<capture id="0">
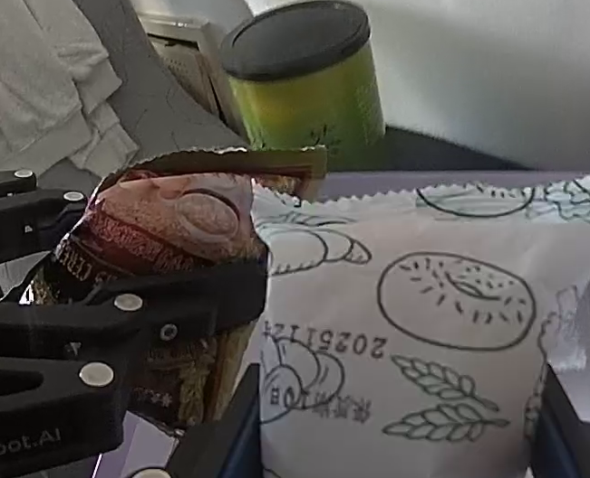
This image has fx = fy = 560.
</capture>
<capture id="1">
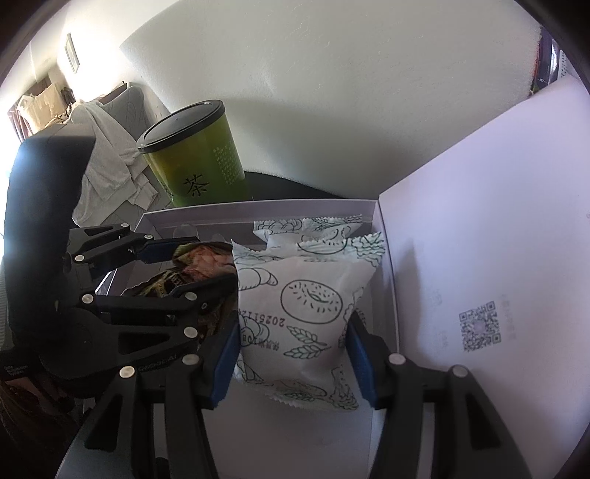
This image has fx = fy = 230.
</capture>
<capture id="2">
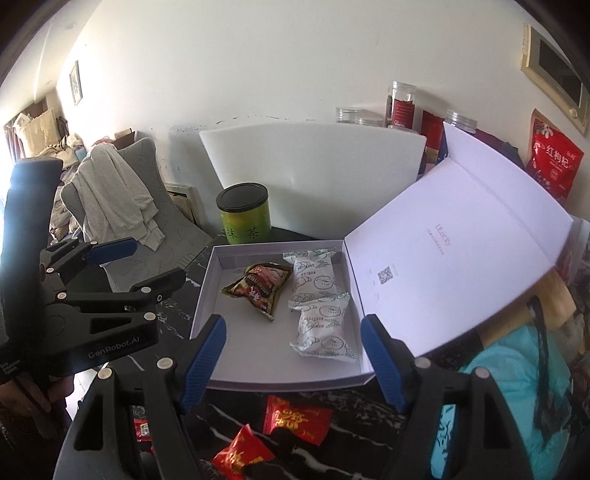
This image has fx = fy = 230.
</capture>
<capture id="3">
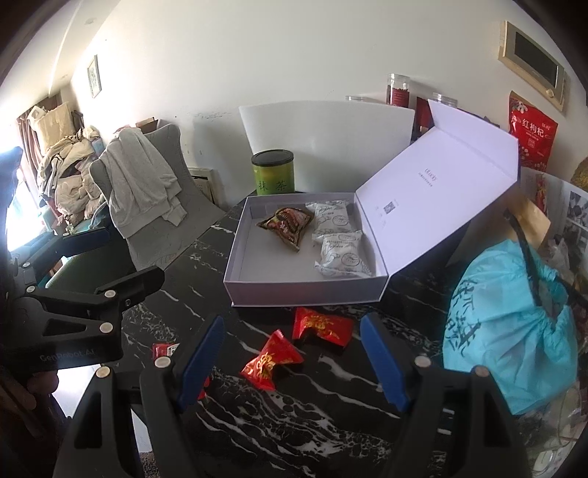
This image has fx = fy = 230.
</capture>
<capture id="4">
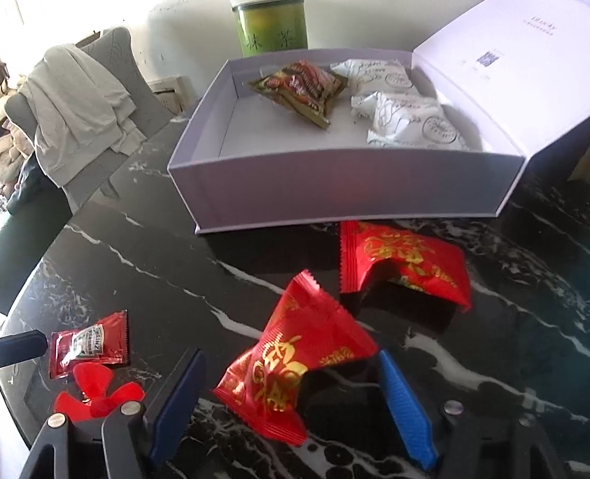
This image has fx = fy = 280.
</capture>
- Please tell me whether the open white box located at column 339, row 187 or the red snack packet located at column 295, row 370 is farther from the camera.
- Looks like the open white box.
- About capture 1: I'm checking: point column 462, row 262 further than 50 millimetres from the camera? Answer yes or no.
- yes
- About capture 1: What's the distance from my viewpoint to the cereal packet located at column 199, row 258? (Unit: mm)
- 159 millimetres from the camera.
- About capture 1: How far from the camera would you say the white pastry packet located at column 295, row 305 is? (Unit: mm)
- The camera is 94 millimetres from the white pastry packet located at column 295, row 305.
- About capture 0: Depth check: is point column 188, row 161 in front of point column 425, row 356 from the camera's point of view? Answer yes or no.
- no
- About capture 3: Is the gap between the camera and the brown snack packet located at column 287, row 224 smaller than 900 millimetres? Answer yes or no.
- yes
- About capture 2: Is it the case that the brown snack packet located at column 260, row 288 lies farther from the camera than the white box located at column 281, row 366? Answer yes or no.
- yes
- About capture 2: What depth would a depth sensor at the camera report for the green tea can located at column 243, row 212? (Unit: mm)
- Depth: 336 millimetres.
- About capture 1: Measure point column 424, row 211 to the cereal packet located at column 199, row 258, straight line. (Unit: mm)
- The distance is about 158 millimetres.
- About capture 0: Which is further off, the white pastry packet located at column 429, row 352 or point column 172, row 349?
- I think point column 172, row 349.
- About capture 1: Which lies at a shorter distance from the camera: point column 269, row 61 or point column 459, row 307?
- Going with point column 459, row 307.
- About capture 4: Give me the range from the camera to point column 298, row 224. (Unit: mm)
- The camera is 183 millimetres from point column 298, row 224.
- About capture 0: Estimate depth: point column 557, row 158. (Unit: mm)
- Close to 322 millimetres.
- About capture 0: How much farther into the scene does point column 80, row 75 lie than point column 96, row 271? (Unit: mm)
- Approximately 664 millimetres.
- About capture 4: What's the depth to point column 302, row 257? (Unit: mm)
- It's 169 millimetres away.
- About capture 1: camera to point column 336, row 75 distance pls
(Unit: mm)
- 118 millimetres from the camera.
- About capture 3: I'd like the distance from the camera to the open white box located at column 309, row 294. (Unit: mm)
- Looks like 306 millimetres.
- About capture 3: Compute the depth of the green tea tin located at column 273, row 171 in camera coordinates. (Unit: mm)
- Looks like 415 millimetres.
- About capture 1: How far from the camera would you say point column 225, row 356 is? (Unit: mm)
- The camera is 81 millimetres from point column 225, row 356.
